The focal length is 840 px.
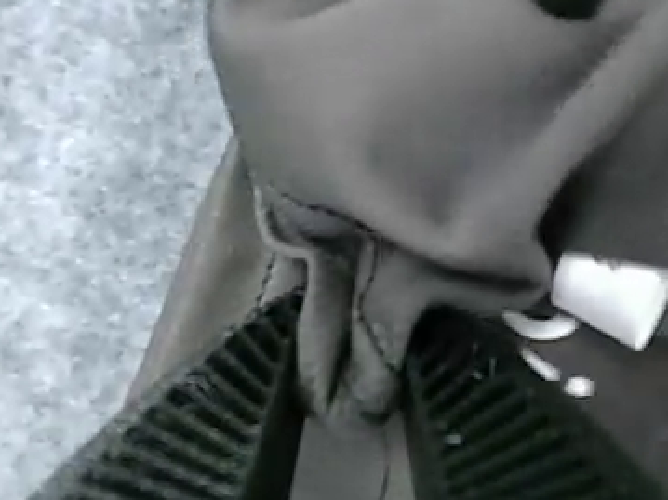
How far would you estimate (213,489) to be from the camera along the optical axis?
0.087 m

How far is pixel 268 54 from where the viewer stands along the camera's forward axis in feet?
0.334

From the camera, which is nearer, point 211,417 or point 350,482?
point 211,417

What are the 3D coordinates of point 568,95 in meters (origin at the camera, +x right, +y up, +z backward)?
(0.028, 0.019, -0.099)

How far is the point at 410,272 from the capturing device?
10.8cm

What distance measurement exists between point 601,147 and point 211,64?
0.052 meters

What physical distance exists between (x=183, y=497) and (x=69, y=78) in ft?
0.191

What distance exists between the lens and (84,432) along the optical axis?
12.5 centimetres

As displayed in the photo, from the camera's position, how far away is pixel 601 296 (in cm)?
10.8

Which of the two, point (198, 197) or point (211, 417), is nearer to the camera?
point (211, 417)

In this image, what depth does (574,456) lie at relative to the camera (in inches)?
3.40

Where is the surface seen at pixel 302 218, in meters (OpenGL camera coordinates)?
(-0.004, 0.004, -0.108)

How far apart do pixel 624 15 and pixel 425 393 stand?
0.166 feet

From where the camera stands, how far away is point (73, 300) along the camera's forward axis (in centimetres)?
12.1

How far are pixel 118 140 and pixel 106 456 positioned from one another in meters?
0.044

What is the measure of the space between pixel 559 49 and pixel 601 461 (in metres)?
0.047

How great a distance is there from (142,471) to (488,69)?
2.27 inches

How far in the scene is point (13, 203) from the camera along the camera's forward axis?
4.65 inches

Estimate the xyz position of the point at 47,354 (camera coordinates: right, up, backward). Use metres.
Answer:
(-0.039, -0.014, -0.122)

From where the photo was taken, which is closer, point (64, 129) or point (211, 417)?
point (211, 417)

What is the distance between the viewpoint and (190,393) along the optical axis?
3.84 inches
